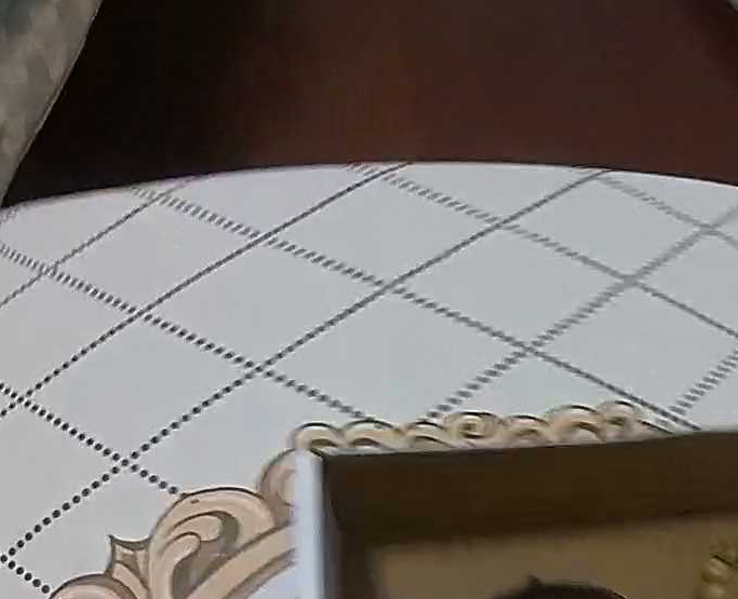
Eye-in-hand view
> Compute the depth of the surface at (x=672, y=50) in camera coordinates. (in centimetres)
About 118.5 centimetres
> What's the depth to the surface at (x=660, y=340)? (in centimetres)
About 25.5 centimetres
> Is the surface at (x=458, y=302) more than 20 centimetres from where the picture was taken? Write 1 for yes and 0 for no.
1
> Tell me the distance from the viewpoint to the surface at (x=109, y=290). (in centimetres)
About 27.5 centimetres
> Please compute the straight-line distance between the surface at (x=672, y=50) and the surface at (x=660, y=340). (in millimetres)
About 1174 millimetres
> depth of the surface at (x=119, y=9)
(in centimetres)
About 127.9 centimetres
